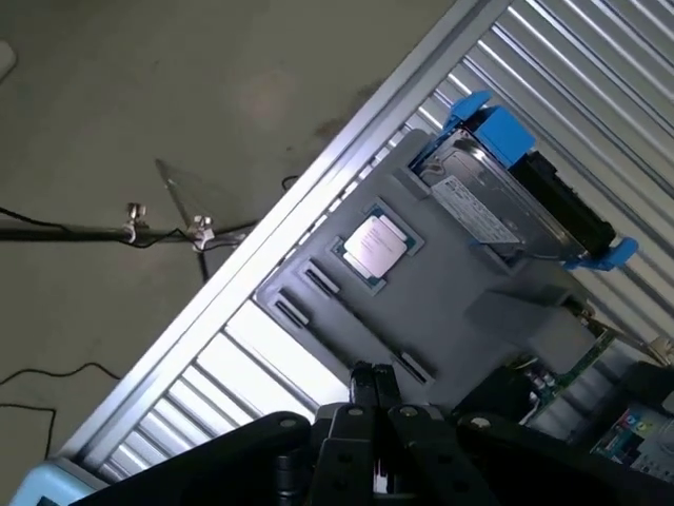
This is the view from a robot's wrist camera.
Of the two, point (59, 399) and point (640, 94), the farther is point (59, 399).
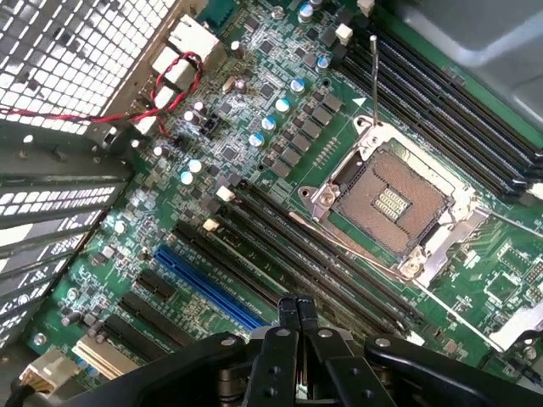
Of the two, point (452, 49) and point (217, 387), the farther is point (452, 49).
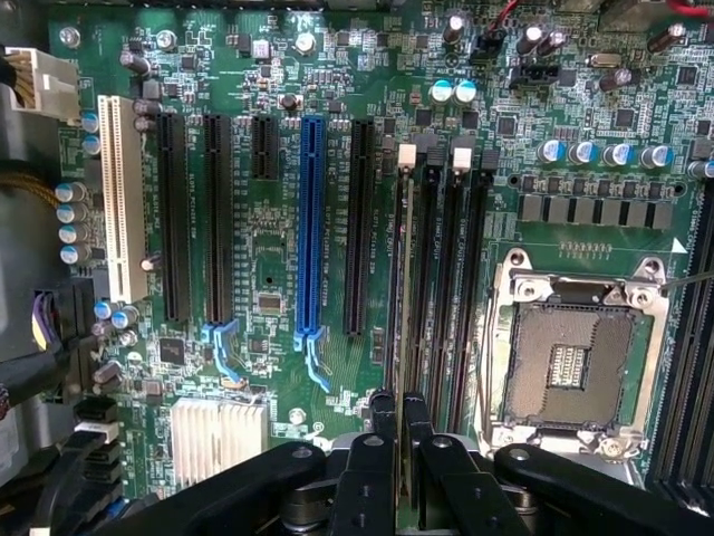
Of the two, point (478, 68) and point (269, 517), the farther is point (478, 68).
